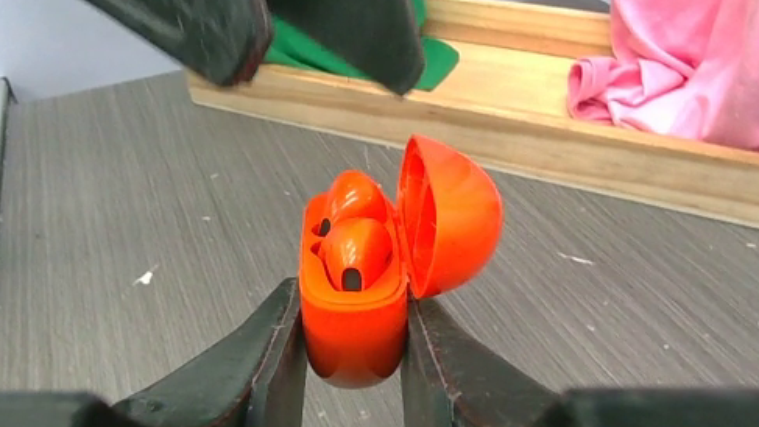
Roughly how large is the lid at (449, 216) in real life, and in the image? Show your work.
Physical span ≈ 2.9 cm
Opposite edges: (441, 144), (457, 288)
Span in pixels = √((457 − 441)² + (288 − 144)²) = 145 px
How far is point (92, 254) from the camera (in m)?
0.437
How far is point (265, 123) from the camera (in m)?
0.569
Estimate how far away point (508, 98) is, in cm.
57.9
